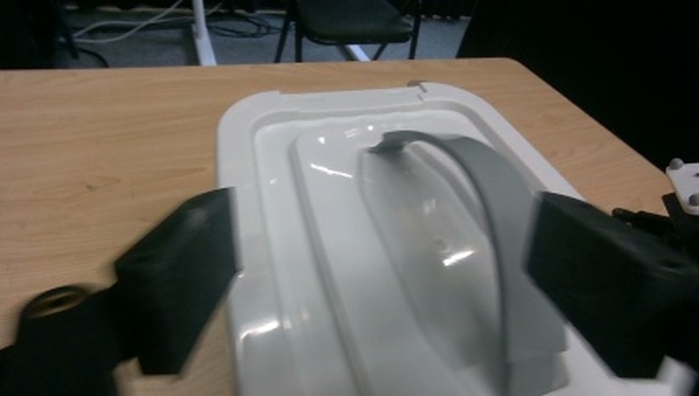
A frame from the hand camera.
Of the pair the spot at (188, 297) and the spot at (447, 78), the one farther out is the spot at (447, 78).
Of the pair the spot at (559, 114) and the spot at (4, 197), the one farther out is the spot at (559, 114).
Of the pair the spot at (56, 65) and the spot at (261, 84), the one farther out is the spot at (56, 65).
